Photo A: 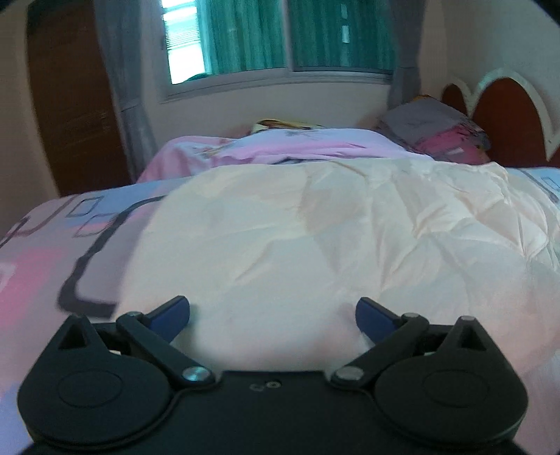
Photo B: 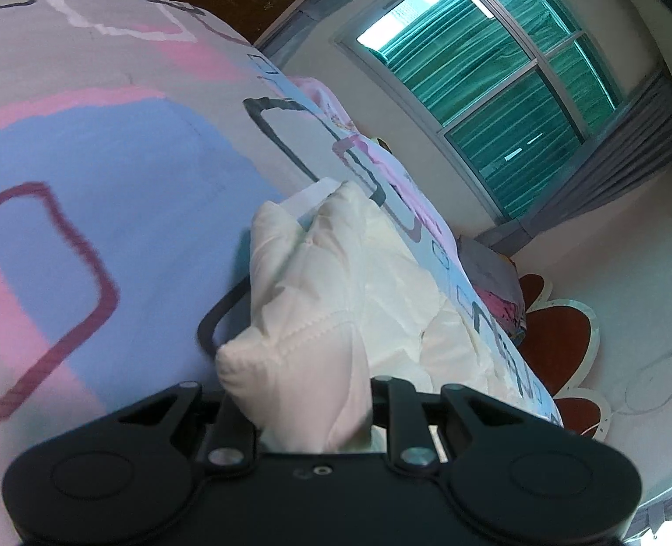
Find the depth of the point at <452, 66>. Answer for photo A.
The point at <452, 66> sits about 1.27m away.
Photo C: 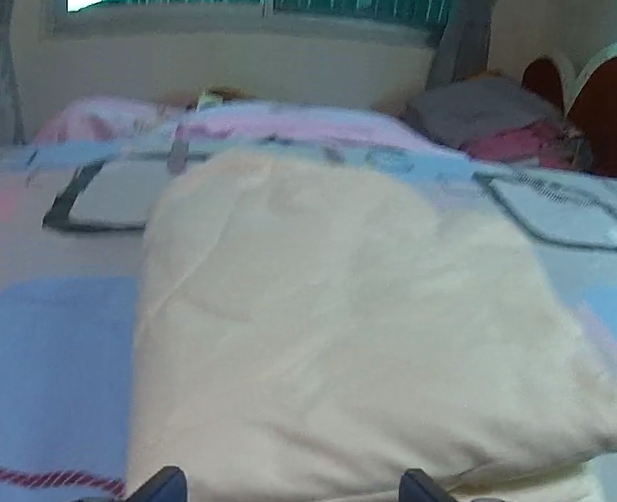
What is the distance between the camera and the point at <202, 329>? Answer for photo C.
Its depth is about 0.25m.
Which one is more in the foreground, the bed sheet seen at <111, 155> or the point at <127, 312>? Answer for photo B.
The point at <127, 312> is nearer the lens.
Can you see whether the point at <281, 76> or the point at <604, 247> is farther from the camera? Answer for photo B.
The point at <604, 247> is further away.
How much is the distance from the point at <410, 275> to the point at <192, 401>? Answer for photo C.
It's about 0.13m.
